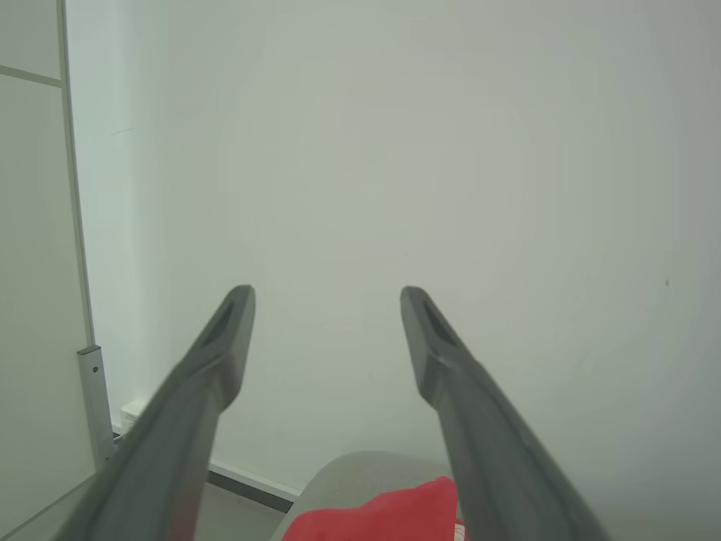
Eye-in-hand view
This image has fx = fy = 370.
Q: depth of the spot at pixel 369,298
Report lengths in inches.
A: 25.7 inches
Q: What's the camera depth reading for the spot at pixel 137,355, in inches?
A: 33.0 inches
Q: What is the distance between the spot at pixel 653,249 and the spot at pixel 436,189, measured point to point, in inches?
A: 12.0 inches
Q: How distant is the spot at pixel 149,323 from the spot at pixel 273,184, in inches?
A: 18.6 inches
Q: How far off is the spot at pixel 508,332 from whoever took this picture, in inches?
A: 23.3 inches
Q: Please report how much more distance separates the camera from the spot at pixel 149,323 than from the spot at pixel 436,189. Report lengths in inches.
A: 8.4 inches
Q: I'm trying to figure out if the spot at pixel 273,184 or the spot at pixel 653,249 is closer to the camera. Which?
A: the spot at pixel 653,249
